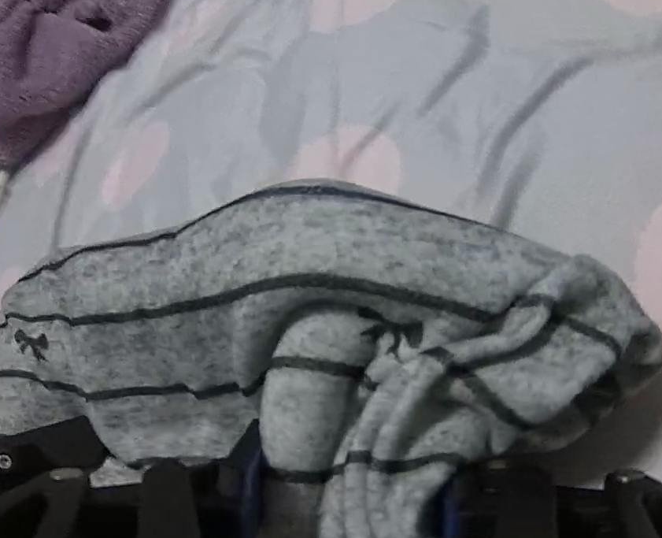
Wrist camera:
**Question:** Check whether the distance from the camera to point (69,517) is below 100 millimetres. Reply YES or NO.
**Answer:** YES

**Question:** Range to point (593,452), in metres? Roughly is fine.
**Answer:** Roughly 0.14 metres from the viewpoint.

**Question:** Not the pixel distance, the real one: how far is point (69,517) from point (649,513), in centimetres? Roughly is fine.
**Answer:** Roughly 8 centimetres in a straight line.

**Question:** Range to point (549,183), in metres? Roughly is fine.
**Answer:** Roughly 0.19 metres from the viewpoint.

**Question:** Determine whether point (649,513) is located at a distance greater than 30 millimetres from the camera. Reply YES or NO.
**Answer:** YES

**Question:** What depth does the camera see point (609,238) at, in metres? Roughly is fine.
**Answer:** Approximately 0.17 metres.

